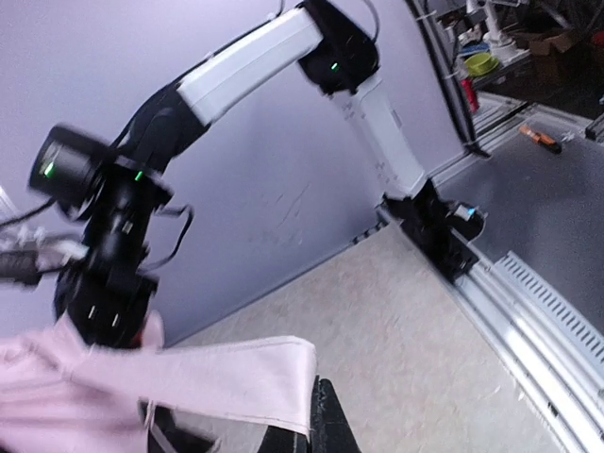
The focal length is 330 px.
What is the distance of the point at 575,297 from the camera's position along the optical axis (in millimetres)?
355

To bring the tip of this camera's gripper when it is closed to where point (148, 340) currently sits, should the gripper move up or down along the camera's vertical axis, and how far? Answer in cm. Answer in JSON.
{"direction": "down", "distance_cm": 4.4}

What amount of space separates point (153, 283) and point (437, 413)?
1.211 ft

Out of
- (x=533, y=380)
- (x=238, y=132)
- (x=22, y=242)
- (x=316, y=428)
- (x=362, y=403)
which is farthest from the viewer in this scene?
(x=238, y=132)

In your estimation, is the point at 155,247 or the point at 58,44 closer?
the point at 58,44

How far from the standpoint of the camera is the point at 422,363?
1.411 ft

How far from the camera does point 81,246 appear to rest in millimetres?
216

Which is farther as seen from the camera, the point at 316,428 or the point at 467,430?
the point at 467,430

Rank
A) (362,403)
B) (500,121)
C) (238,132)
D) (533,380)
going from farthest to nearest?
(500,121) > (238,132) > (362,403) > (533,380)

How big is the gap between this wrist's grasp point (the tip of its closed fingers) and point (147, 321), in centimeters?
20.6

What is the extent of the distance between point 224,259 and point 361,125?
488 mm

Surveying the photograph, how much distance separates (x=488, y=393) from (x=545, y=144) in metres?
0.572

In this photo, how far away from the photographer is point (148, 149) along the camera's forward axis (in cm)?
25.5

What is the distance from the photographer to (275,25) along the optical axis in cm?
32.2

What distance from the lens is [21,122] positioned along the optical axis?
520mm

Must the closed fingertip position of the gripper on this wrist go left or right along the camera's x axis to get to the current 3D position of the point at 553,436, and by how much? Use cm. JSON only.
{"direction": "right", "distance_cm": 28.4}

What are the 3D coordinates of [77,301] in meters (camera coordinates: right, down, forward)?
(-0.161, 0.053, 0.196)

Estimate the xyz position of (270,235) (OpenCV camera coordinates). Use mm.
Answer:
(-76, 19, 776)

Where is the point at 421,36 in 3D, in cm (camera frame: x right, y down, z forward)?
(26.0, -41.9, 61.9)

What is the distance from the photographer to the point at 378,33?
0.604m

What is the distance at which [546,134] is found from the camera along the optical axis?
2.081ft

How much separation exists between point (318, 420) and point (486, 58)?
133.7 cm

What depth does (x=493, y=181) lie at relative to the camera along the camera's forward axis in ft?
2.073

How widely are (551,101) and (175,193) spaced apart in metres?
2.840

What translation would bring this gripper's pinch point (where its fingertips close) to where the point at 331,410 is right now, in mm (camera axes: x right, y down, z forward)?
(6, -6, -21)

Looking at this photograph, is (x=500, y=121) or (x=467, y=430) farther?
(x=500, y=121)

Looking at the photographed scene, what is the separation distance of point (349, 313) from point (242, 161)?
375mm
